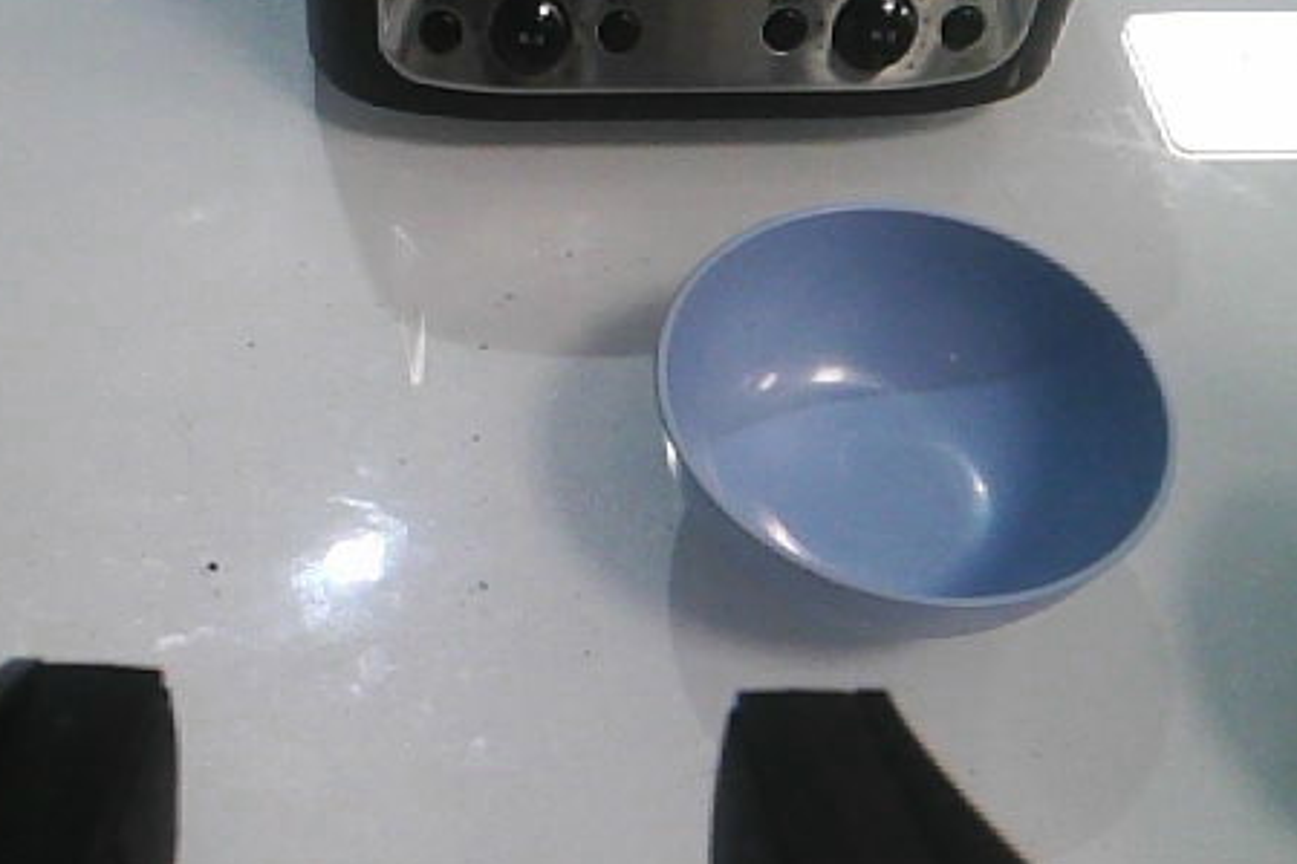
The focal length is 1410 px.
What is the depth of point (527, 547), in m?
0.414
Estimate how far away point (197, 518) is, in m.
0.419
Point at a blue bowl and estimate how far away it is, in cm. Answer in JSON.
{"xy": [899, 394], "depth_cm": 43.7}
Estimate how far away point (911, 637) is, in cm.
37.2
